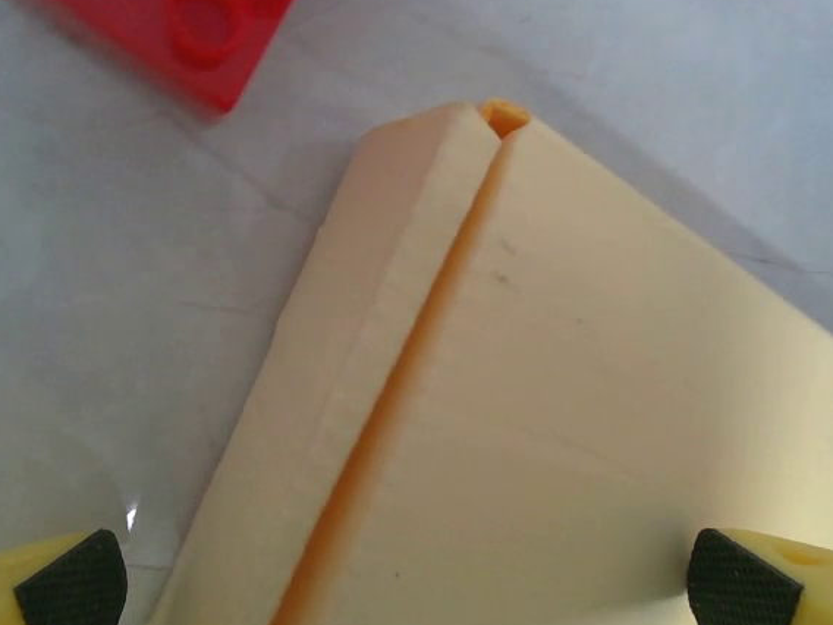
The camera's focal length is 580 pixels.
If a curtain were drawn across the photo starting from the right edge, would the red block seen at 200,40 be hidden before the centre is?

no

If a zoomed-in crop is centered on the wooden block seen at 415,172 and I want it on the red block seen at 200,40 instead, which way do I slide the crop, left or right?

left

